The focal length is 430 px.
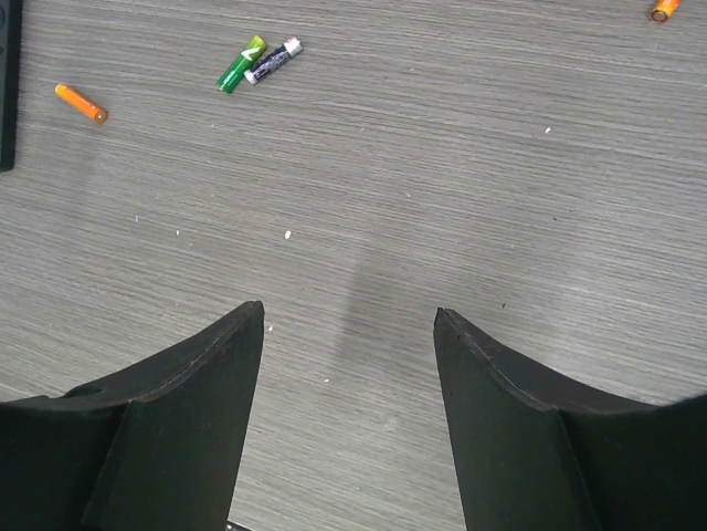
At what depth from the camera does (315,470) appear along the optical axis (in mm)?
269

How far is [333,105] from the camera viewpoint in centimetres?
28.4

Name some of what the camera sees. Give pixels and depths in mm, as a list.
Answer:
- orange battery (82,103): 311 mm
- green battery (238,64): 288 mm

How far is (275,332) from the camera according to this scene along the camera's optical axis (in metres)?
0.280

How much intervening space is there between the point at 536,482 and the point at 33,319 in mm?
363

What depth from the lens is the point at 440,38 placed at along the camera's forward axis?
10.77 inches

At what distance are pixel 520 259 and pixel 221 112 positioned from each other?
0.724ft

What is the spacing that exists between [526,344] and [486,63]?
173mm

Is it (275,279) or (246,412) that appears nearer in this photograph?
(246,412)

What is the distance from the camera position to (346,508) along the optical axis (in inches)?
10.37

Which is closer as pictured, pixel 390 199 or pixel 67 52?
pixel 390 199

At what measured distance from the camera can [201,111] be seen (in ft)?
0.990

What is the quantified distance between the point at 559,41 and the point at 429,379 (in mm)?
219

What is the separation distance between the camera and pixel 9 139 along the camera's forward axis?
32.8cm

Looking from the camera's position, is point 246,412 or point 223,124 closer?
point 246,412

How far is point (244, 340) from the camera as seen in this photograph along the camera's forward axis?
5.02 inches

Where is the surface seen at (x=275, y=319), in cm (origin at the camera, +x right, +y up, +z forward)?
(-5.2, -3.5, 28.1)

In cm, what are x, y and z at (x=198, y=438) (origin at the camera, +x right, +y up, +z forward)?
(-3.3, -3.7, 9.1)
